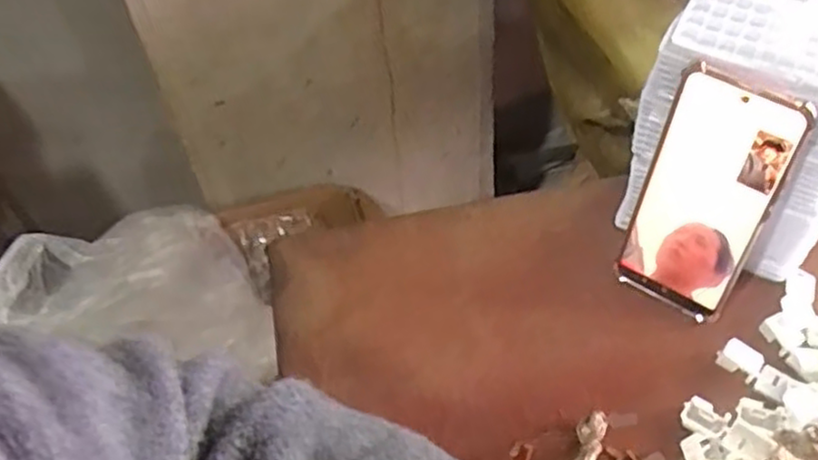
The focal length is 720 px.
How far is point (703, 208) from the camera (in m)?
0.449
